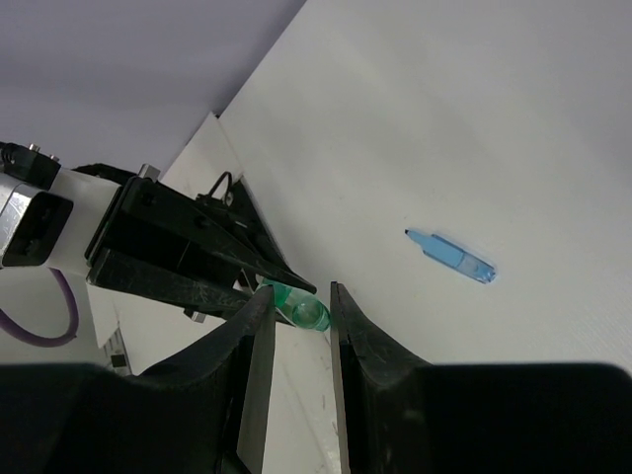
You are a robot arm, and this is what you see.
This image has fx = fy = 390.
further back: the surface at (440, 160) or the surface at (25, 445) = The surface at (440, 160).
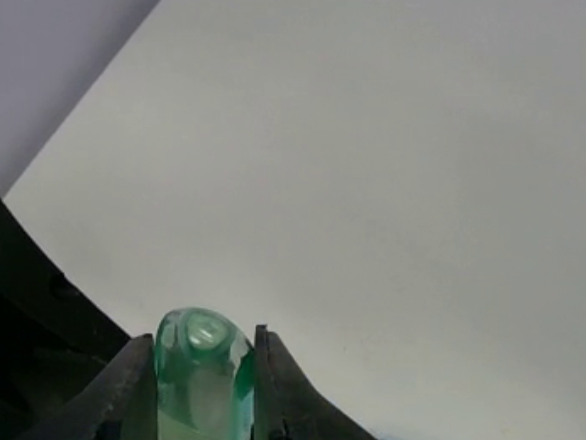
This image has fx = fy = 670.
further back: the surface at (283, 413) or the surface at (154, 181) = The surface at (154, 181).
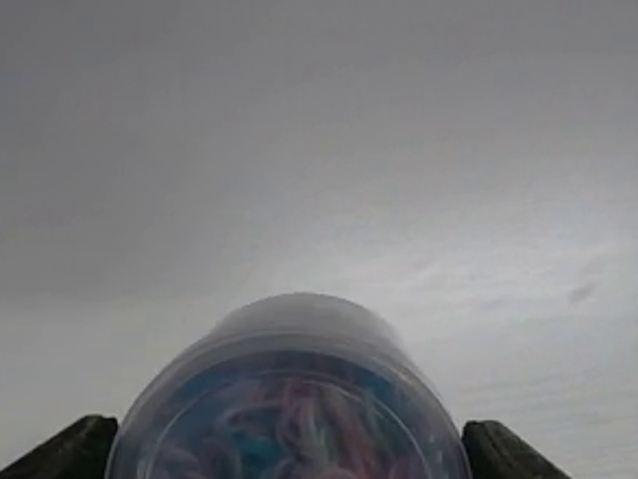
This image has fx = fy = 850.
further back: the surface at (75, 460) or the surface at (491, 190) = The surface at (491, 190).
